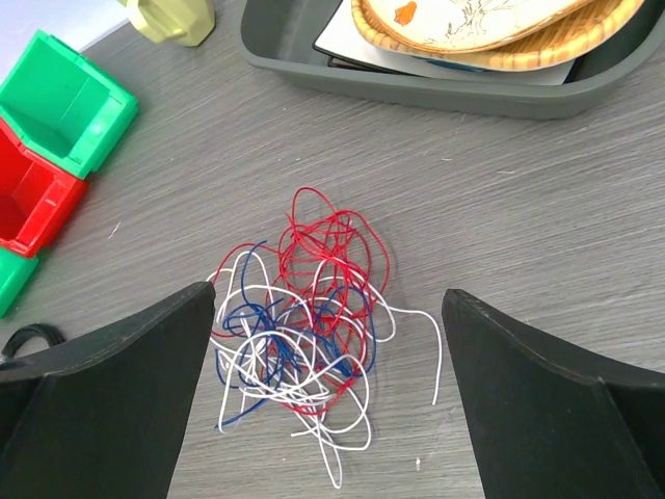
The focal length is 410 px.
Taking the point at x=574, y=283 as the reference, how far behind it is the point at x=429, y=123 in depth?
about 7.3 cm
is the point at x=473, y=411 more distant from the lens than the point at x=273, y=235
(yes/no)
no
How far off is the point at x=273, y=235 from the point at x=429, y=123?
about 17.3 cm
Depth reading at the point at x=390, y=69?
about 33.0 cm
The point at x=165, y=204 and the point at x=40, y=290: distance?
about 22.5 cm
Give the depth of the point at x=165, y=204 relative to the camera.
about 46.1 cm
